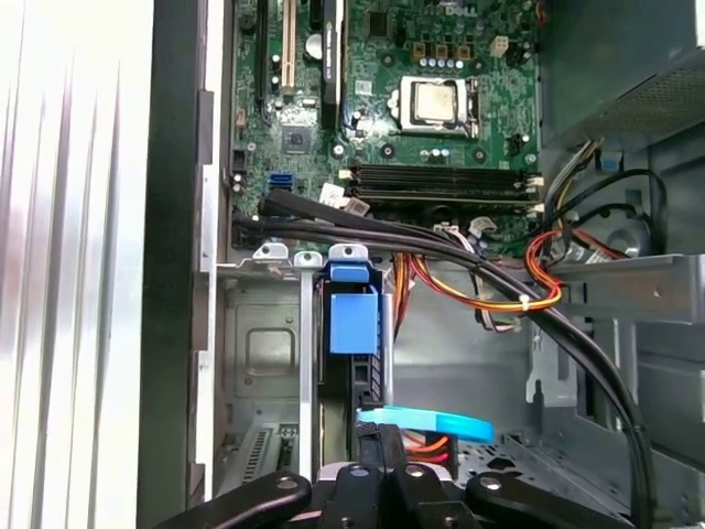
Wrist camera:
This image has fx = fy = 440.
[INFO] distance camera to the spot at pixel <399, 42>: 34.6 cm.
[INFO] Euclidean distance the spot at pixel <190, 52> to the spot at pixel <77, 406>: 28.2 cm.
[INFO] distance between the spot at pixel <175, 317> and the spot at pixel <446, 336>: 23.8 cm.
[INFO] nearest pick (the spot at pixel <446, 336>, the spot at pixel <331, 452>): The spot at pixel <331, 452>.
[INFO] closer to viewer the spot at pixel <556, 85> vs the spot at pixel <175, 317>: The spot at pixel <175, 317>.
